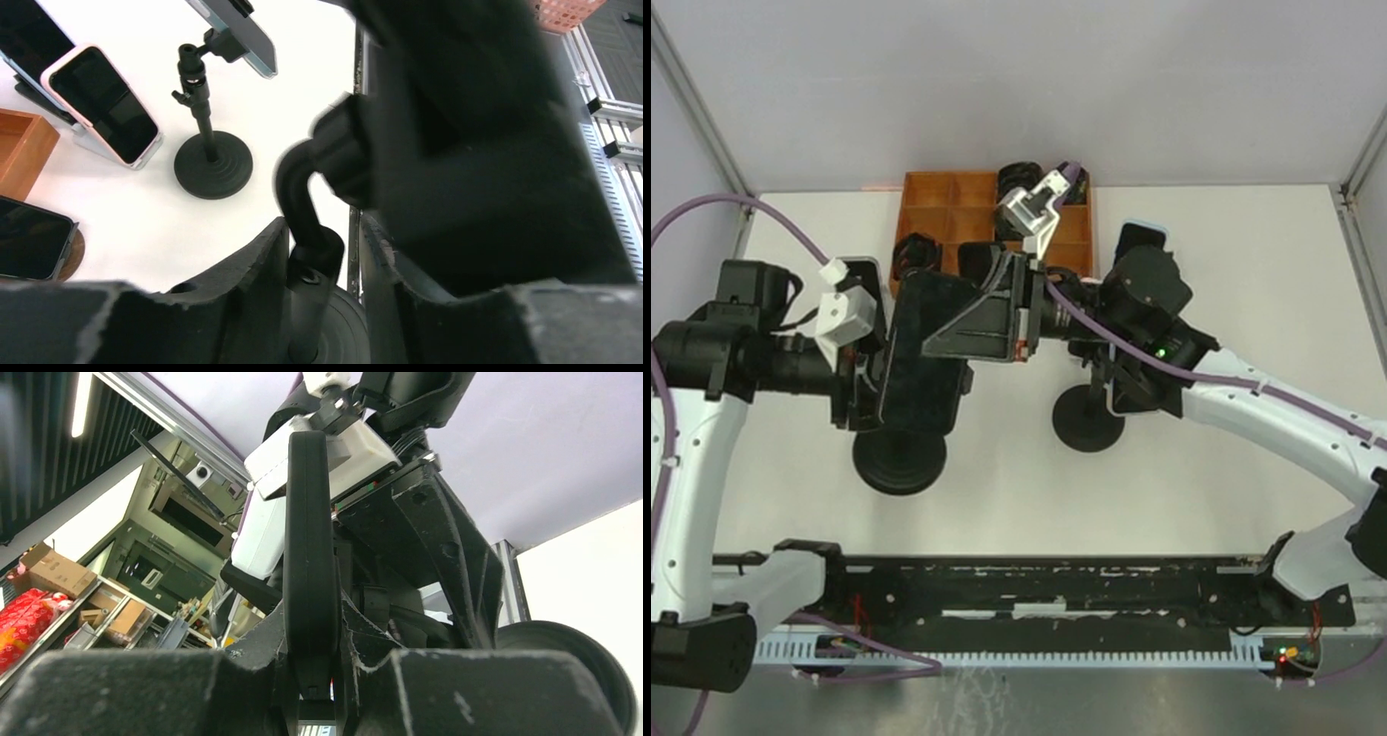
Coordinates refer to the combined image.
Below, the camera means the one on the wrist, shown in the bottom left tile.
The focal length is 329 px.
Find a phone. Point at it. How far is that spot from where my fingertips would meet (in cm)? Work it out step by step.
Where the fingertips would meet: pixel (315, 592), depth ≈ 15.0 cm
Phone: pixel (310, 547), depth ≈ 9.2 cm
Forward = object depth − fingertip depth = 9.2 − 15.0 = -5.8 cm
Right of the fingertips ≈ -0.1 cm
Down from the fingertips ≈ -1.9 cm
Total distance = √(forward² + right² + down²) = √((-5.8)² + (-0.1)² + (-1.9)²) = 6.1 cm
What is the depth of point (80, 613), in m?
3.198
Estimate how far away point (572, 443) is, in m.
0.527
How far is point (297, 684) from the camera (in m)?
0.091
